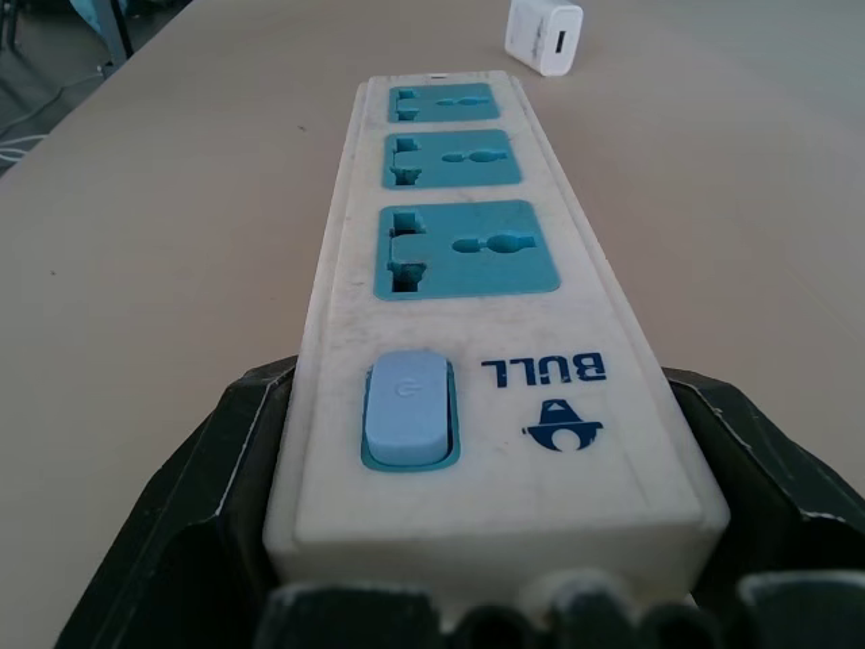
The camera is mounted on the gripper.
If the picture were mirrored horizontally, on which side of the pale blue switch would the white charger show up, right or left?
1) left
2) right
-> 1
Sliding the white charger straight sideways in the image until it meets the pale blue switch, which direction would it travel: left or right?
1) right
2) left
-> 2
